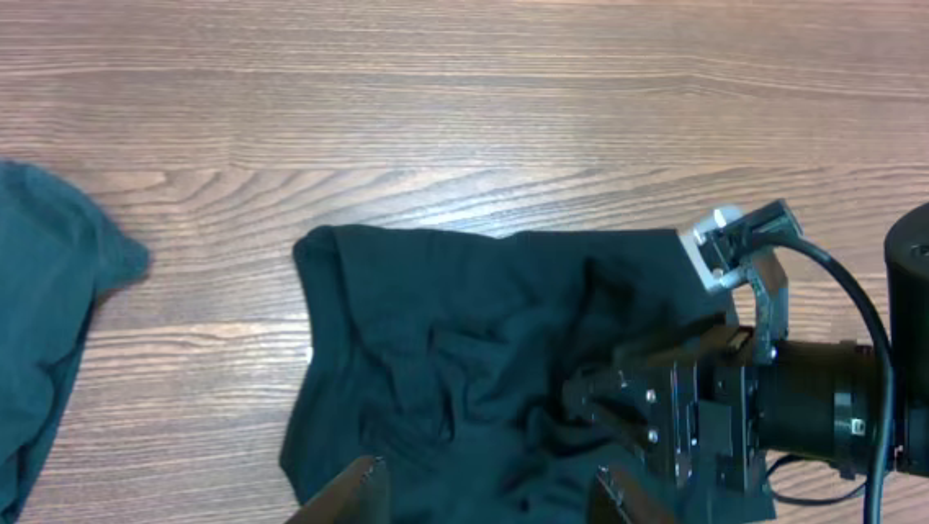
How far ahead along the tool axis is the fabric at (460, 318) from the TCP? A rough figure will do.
roughly 31 centimetres

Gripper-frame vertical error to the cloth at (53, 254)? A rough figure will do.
6 centimetres down

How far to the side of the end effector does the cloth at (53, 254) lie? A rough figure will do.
29 centimetres to the left

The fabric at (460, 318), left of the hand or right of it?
left

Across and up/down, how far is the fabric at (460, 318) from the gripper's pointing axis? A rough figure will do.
3 centimetres to the left, 13 centimetres down

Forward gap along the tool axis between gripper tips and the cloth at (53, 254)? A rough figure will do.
roughly 26 centimetres

